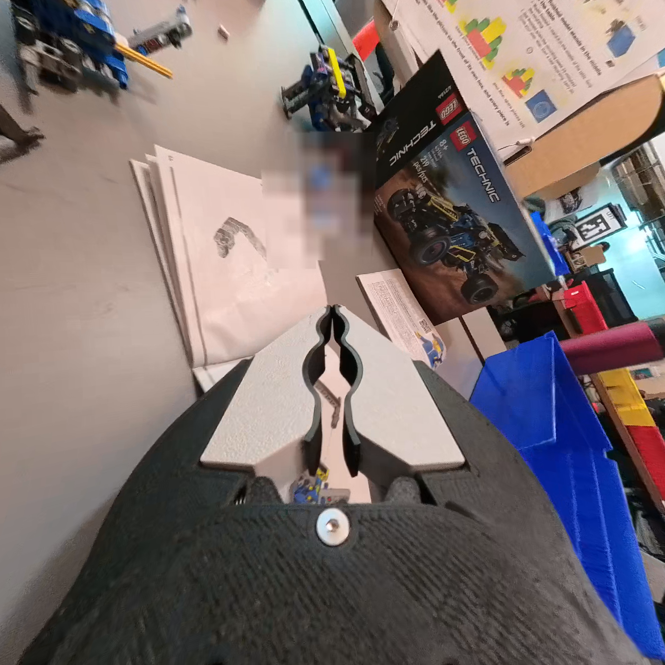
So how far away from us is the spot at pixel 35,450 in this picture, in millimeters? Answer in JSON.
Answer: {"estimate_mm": 107}
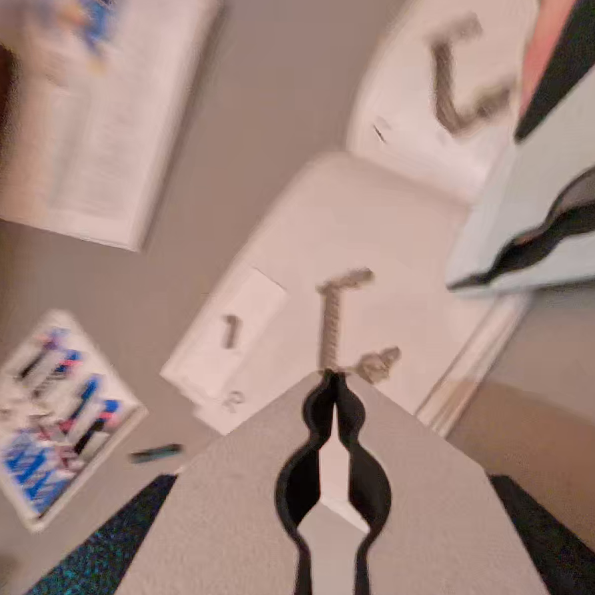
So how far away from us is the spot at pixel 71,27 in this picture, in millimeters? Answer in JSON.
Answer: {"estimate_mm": 341}
